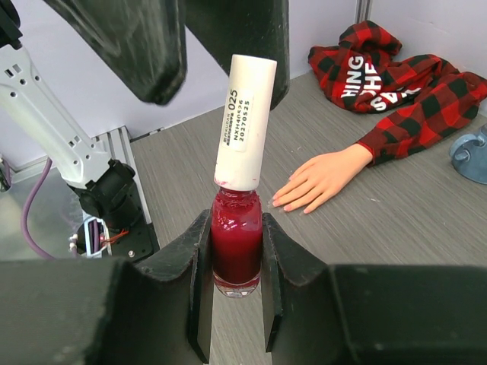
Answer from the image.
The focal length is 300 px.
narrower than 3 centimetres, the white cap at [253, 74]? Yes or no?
yes
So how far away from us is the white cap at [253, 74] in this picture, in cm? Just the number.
9.1
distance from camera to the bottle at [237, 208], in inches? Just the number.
4.2
